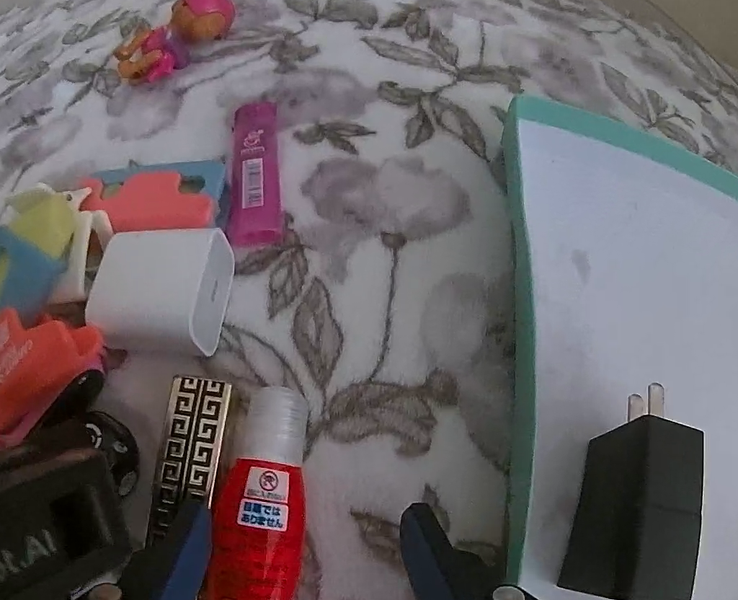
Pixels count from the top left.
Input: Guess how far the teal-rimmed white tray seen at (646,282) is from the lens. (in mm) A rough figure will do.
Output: Roughly 167 millimetres from the viewpoint.
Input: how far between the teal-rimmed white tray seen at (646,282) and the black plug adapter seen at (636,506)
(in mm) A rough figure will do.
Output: I get 108 millimetres.
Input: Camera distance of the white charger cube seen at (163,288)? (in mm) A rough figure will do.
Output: Around 132 millimetres.
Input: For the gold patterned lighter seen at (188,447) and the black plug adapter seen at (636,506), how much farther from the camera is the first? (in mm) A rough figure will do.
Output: 27 millimetres behind.
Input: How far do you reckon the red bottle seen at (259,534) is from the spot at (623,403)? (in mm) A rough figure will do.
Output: It comes to 134 millimetres.
